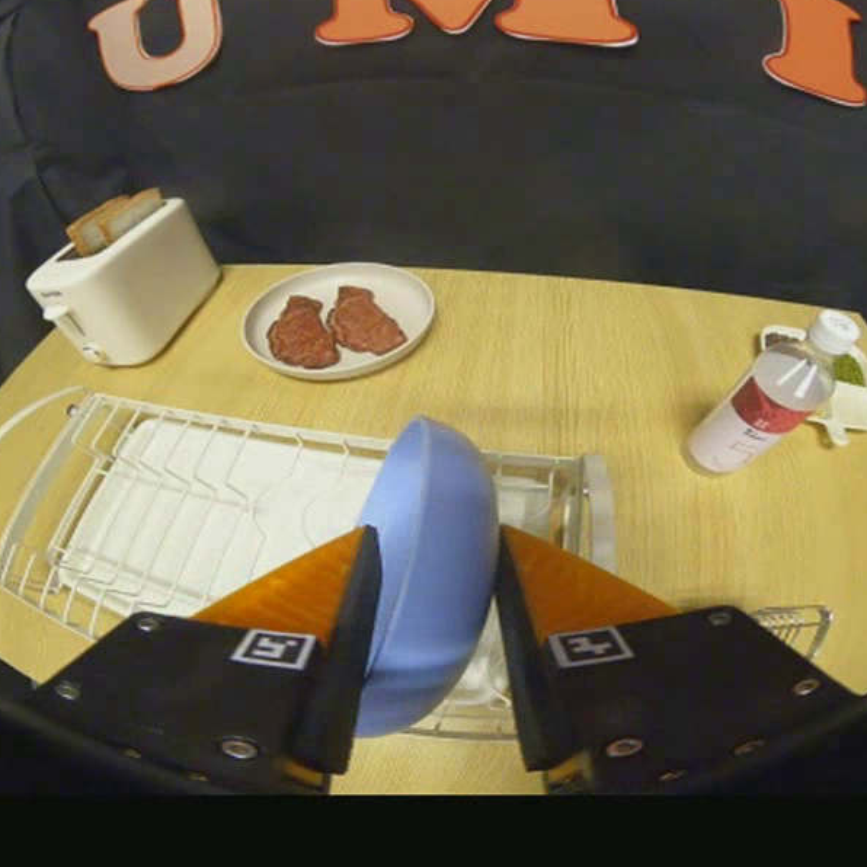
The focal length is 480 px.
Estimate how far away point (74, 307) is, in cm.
36.3
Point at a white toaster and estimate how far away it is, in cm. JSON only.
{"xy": [121, 294], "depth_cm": 38.7}
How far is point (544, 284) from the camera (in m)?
0.509
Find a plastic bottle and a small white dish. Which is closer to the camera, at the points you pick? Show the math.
Plastic bottle: at (787, 384), depth ≈ 23.1 cm
Small white dish: at (405, 297), depth ≈ 48.2 cm
Comparison: 23.1 < 48.2
Closer: plastic bottle
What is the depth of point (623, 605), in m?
0.088
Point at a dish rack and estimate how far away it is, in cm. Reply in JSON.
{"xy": [179, 498], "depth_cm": 33.6}
